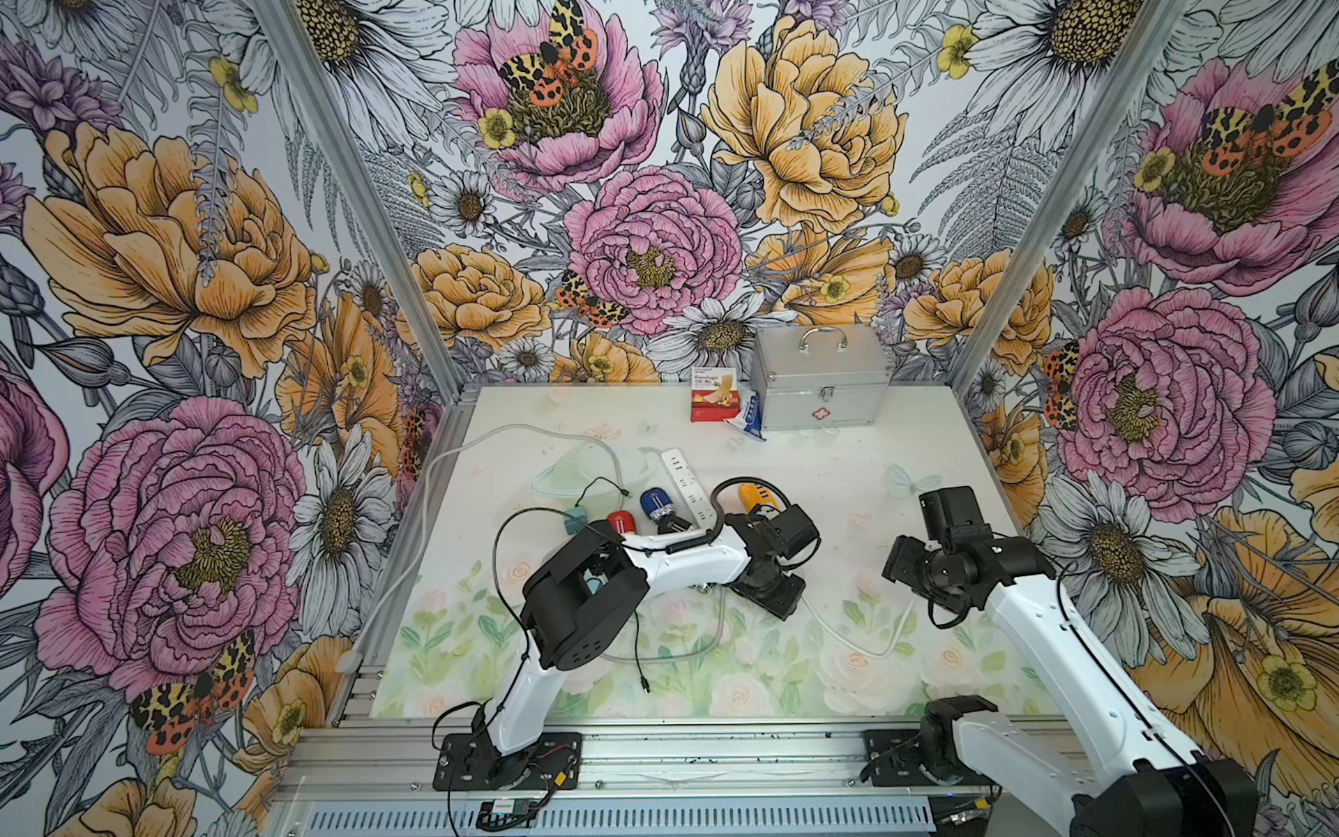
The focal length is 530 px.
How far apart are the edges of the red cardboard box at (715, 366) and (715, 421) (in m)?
0.145
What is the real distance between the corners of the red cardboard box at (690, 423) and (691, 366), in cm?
14.1
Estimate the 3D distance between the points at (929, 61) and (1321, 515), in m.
0.746
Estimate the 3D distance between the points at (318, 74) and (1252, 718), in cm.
149.6
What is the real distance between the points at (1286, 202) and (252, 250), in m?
1.239
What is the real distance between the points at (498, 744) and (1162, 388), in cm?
99.7
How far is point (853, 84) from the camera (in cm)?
80.7
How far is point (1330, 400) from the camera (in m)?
0.555
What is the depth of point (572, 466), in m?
1.095
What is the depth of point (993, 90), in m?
0.811
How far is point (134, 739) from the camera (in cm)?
54.7
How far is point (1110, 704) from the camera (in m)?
0.437
